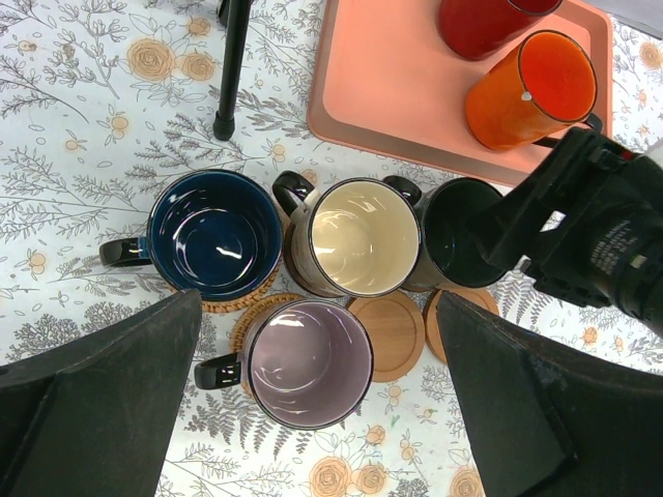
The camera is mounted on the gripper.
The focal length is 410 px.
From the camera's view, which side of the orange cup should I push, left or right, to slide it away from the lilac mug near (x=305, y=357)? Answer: left
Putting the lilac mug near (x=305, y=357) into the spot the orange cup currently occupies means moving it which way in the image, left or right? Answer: right
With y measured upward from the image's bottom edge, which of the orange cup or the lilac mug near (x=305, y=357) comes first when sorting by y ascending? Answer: the lilac mug
